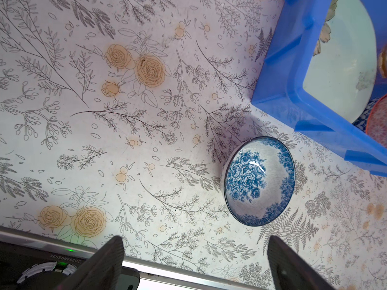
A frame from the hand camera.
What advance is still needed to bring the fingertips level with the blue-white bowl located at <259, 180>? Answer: about 159 mm
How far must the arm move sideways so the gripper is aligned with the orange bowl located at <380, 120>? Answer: 300 mm right
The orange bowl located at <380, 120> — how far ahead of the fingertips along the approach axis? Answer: about 191 mm
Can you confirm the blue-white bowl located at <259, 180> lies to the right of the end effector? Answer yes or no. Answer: yes
